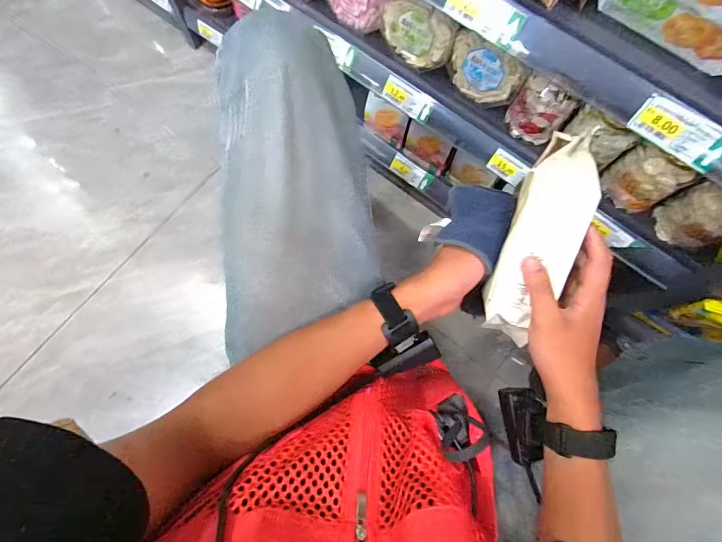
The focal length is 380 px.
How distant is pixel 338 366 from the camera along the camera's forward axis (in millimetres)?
377

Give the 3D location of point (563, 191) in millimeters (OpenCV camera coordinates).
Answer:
(182, -71, 342)

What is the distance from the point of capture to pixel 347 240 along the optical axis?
402mm

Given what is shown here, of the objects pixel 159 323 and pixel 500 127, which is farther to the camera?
pixel 159 323

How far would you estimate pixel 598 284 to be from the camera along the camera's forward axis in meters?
0.342

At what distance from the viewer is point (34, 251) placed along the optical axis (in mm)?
820

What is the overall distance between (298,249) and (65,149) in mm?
805

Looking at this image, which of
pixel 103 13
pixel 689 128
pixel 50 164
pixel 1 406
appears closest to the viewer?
pixel 689 128

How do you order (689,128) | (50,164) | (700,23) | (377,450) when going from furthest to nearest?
(50,164) → (689,128) → (700,23) → (377,450)

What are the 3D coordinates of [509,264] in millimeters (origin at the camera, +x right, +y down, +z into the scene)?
(143, -6, 365)

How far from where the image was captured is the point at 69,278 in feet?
2.687

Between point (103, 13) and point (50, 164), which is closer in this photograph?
point (50, 164)

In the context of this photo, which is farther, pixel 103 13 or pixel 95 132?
pixel 103 13

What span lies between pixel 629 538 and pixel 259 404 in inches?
18.10

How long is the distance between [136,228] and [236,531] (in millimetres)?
784

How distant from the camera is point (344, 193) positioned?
390 mm

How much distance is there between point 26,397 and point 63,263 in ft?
0.910

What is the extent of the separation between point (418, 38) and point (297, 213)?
398mm

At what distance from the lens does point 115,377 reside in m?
0.778

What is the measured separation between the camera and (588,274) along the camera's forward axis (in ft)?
1.144

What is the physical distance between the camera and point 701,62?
41.2 centimetres

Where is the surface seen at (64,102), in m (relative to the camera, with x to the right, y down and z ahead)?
(-0.691, -0.391, 0.883)

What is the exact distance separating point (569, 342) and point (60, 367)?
3.041ft
